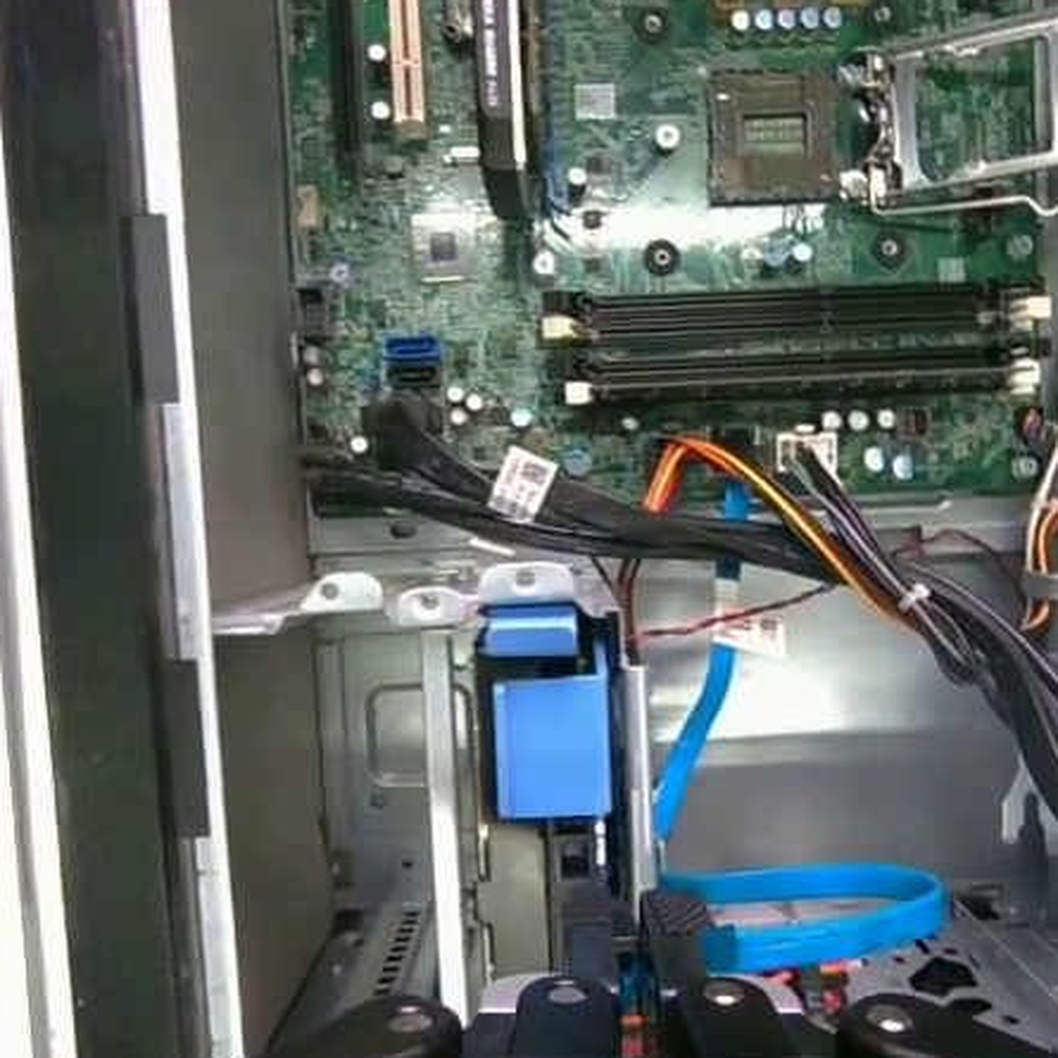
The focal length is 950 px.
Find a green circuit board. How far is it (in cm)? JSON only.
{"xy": [400, 238], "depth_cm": 31.2}
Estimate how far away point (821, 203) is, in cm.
31.1
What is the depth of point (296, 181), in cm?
30.8
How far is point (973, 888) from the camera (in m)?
0.34
